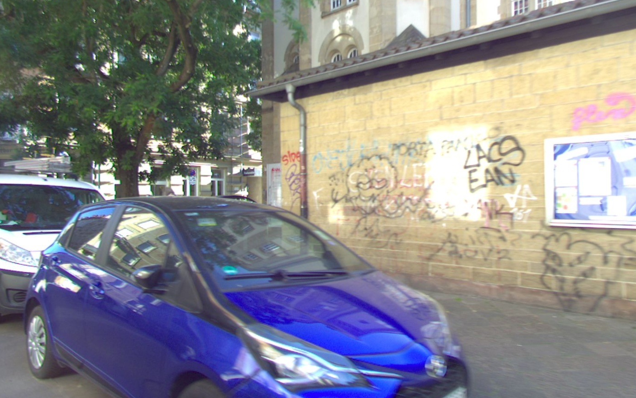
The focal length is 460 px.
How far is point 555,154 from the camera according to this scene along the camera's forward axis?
530 cm

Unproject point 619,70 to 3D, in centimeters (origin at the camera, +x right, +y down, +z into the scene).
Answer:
(336, -138, 493)

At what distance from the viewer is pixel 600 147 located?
5075mm

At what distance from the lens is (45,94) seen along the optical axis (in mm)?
11904

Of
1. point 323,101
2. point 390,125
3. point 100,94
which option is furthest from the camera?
point 100,94

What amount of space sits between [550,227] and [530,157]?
2.84 ft

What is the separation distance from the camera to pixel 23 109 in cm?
1125

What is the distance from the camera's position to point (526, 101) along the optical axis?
18.4ft

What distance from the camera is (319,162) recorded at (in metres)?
8.08

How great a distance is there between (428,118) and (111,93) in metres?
8.88

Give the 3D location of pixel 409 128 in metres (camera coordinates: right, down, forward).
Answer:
(1.37, -1.02, 6.74)

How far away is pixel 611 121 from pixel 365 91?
3.55m

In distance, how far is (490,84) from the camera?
589 cm

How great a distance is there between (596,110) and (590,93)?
21 cm

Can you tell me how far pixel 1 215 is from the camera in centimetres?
633

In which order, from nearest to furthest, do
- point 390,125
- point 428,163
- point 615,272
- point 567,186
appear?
point 615,272 < point 567,186 < point 428,163 < point 390,125

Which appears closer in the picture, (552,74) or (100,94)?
(552,74)

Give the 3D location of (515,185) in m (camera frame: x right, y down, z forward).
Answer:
(2.54, -0.17, 5.74)

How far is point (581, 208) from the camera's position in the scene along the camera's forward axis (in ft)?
17.0

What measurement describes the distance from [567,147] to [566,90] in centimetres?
67

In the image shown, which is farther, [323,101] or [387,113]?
[323,101]

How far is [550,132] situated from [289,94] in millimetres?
4304

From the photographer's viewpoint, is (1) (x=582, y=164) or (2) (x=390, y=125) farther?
(2) (x=390, y=125)
